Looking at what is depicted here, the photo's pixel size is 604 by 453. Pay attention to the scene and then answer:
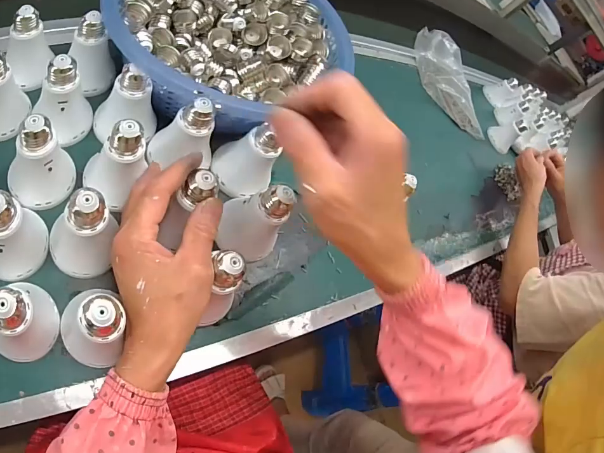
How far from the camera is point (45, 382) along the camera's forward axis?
24.4 centimetres

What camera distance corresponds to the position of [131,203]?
27.4 cm

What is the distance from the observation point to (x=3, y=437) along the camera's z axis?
628 mm

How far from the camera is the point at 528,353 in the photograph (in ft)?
1.819

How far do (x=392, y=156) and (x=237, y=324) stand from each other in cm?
21.3

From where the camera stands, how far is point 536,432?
0.315m

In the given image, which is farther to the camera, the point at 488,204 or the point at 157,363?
the point at 488,204

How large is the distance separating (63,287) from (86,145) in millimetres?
144

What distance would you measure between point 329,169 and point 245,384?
0.356m

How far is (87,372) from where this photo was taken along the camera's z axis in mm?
265

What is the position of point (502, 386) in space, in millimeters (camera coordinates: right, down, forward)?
(175, 128, 279)

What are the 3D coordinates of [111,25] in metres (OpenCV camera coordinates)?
(-0.161, -0.186, 0.285)

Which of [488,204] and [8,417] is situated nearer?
[8,417]

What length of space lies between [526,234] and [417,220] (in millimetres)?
242

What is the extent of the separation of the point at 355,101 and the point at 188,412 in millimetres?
387

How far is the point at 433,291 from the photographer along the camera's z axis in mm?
255

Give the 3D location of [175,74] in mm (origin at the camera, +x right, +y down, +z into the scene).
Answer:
(-102, -129, 297)

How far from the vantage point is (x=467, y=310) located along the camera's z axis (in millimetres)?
268

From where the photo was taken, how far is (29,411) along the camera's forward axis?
22.6cm

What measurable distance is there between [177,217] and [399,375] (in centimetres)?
22.4
